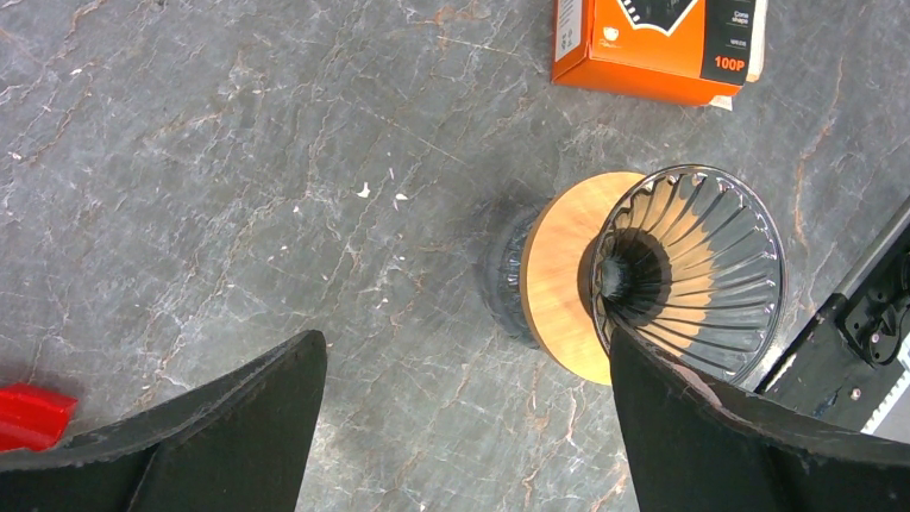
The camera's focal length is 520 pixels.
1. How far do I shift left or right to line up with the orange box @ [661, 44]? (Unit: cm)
13.3 centimeters right
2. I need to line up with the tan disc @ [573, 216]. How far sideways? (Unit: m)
0.058 meters right
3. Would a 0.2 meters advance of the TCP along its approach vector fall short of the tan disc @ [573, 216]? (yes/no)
No
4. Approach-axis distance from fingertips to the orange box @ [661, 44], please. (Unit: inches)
Roughly 10.3 inches
